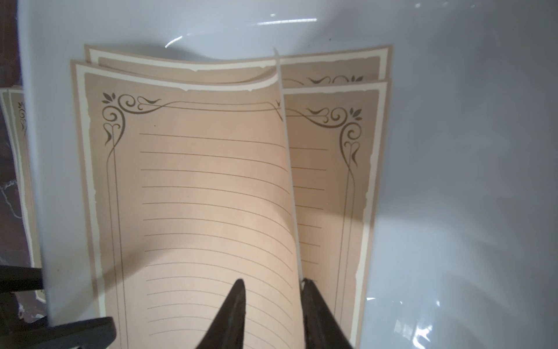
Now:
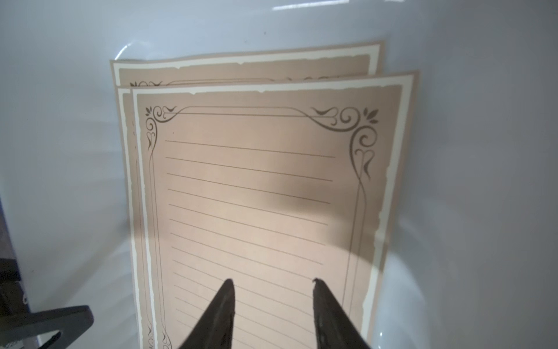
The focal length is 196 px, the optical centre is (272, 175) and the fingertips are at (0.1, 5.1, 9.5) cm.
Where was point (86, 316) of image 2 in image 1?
[109, 329]
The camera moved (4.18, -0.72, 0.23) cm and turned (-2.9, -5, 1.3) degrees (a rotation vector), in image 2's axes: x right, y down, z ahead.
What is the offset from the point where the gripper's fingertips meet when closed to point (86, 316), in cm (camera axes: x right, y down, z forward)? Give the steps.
In image 1: (109, 329)
Lens distortion: small
Without the rotation = (109, 329) rotated by (2.9, 5, -1.3) degrees = (144, 308)
Disparity in x = 144 − 86 = 58 px
Pixels from centre = 144 − 272 = -128 px
Depth = (focal length × move right − pixels from centre × move ahead) / disparity = (196 × 4.18 − (-128) × 0.23) / 58 = (819.28 − (-29.44)) / 58 = 848.72 / 58 = 14.6 cm
Right of the camera ≈ -13.9 cm
Down from the camera ≈ 9.8 cm
From the fingertips = (right, down, depth) − fingertips = (-13.9, 9.8, 14.6) − (0.1, 5.1, 9.5) = (-14.0, 4.7, 5.1) cm
Is that point where the fingertips would close? no
